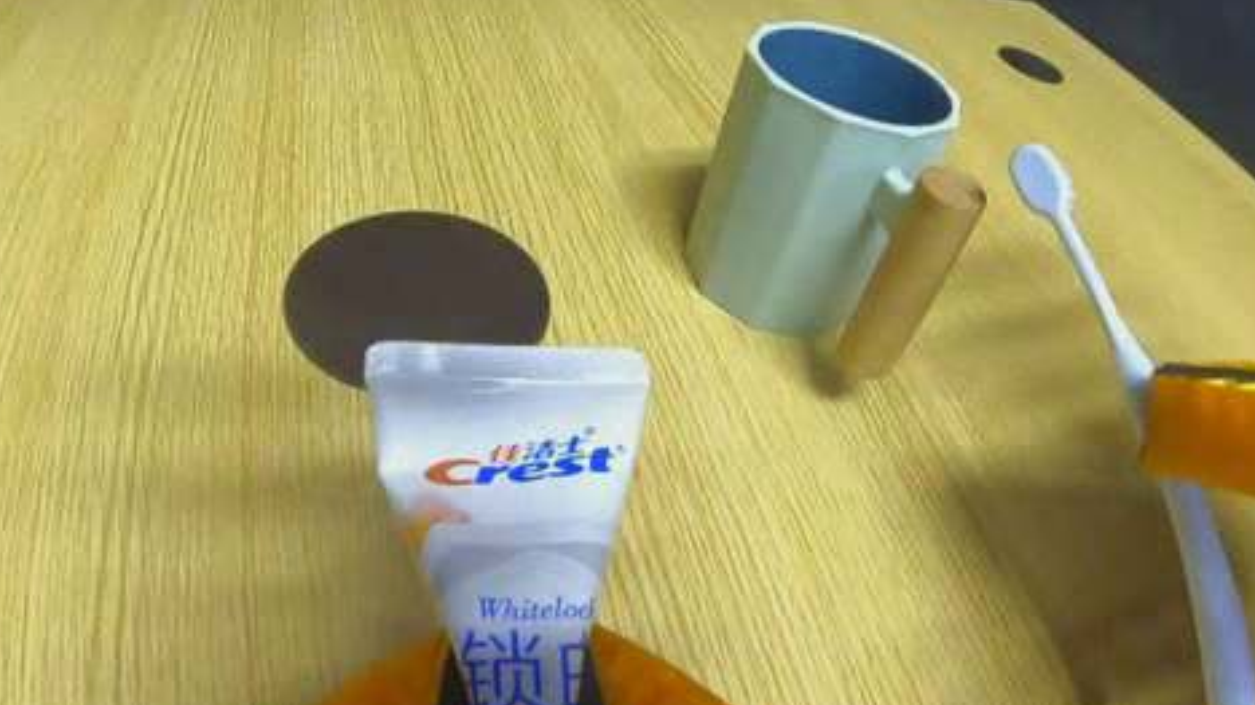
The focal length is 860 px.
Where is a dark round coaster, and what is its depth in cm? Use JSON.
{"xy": [414, 274], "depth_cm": 32.6}
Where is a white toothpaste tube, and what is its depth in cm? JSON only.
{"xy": [508, 510], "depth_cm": 13.2}
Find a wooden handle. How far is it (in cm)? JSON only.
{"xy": [926, 242], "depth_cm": 24.1}
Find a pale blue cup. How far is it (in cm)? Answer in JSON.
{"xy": [770, 282], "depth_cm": 30.8}
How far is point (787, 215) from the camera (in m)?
0.29
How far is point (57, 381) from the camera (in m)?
0.27
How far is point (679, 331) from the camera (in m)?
0.32
